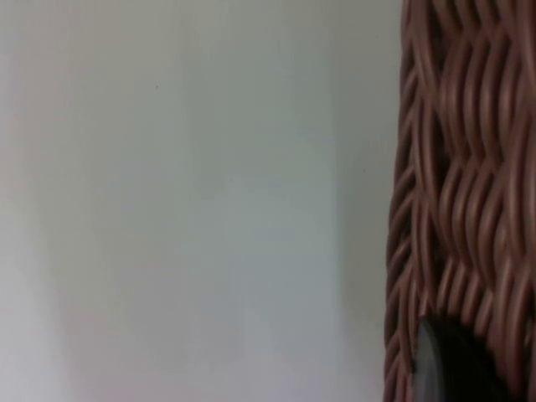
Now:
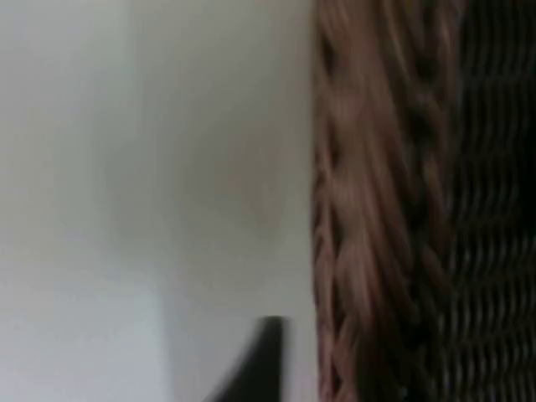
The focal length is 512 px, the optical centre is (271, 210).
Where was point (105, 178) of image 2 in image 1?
out of view
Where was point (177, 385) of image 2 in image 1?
out of view
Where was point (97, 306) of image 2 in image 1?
out of view
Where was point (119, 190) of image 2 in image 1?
out of view
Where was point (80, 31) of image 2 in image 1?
out of view
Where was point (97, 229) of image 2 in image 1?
out of view
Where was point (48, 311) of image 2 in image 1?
out of view
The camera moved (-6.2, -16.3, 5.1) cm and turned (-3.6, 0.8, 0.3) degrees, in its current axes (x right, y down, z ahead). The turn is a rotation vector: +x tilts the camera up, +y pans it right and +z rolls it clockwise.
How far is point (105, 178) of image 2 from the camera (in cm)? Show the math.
Same point in image 1: out of view, so can't triangulate
Depth by eye ≈ 13.4 cm
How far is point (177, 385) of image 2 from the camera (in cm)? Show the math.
Same point in image 1: out of view, so can't triangulate
Depth by eye ≈ 15.5 cm
